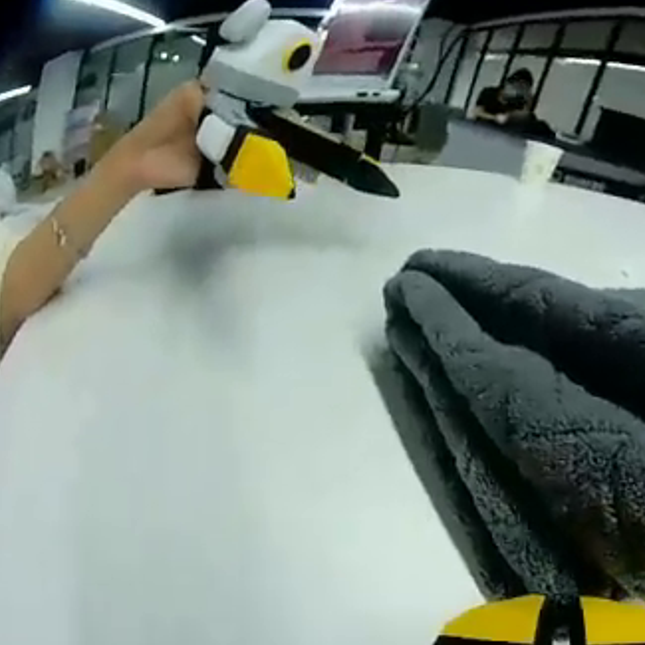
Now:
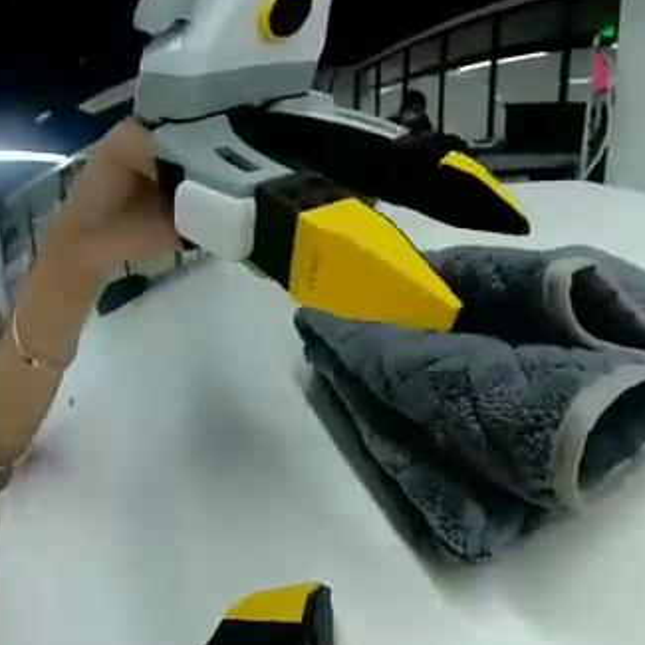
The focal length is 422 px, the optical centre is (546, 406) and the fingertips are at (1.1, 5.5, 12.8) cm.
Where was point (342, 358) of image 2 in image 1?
[447, 368]
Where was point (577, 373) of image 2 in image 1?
out of view
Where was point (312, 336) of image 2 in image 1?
[405, 317]
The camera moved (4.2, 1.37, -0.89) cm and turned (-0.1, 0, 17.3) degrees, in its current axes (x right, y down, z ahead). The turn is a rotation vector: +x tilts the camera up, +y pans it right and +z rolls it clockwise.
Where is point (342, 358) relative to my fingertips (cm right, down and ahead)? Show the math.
Match in image 1: (447, 368)
Lens distortion: too large to triangulate
Depth ≈ 15.1 cm
Right of the camera ≈ -8.0 cm
Down from the camera ≈ -1.9 cm
From the fingertips = (right, down, depth) - fingertips = (-8.0, -1.9, 15.1) - (1.1, 5.5, 12.8) = (-9.1, -7.4, 2.3) cm
Between the fingers? no
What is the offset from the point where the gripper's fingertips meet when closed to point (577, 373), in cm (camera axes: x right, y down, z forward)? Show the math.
Match in image 1: out of view, so can't triangulate
Depth ≈ 10.6 cm
Right of the camera = (x - centre x) · depth / focal length = (577 - 546) · 10.6 / 422 = 0.8 cm
Down from the camera = (y - centre y) · depth / focal length = (373 - 406) · 10.6 / 422 = -0.8 cm
From the fingertips = (right, down, depth) - fingertips = (0.8, -0.8, 10.6) - (1.1, 5.5, 12.8) = (-0.3, -6.3, -2.2) cm
Between the fingers? no
